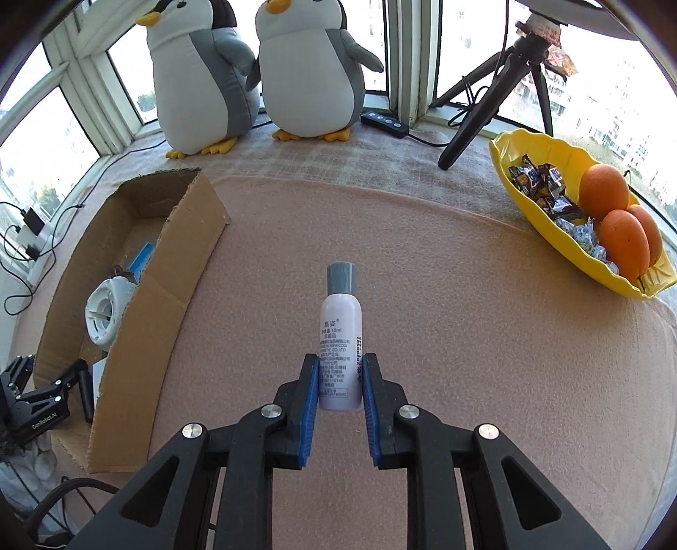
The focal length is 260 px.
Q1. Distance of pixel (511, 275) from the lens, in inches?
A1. Approx. 7.1in.

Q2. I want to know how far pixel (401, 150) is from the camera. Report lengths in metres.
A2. Approx. 0.263m.

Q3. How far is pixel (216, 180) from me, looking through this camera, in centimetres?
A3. Approx. 26.9cm.

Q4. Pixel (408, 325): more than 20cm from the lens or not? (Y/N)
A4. N.

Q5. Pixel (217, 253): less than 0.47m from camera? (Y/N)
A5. Y.

